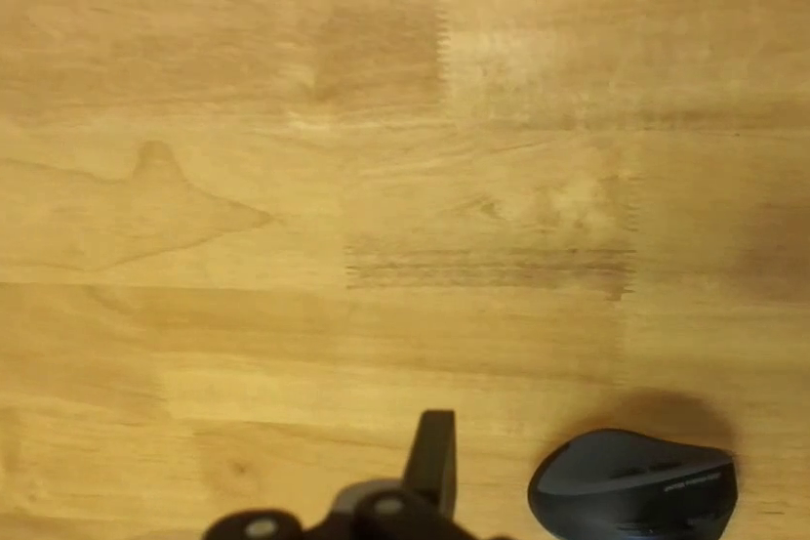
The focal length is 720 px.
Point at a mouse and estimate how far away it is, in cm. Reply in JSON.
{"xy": [631, 502], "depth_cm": 34.1}
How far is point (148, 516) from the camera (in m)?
0.439
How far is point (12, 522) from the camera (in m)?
0.457
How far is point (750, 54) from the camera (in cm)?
28.7
